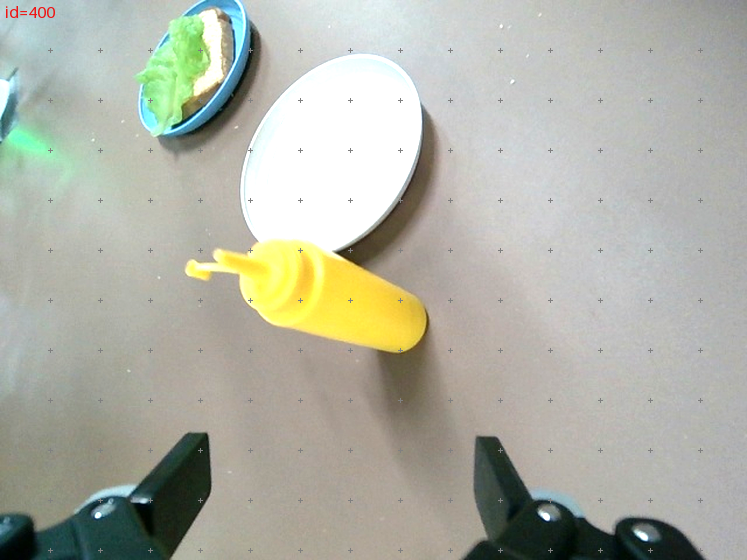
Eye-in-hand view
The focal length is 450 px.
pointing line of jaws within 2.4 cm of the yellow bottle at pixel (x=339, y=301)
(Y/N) N
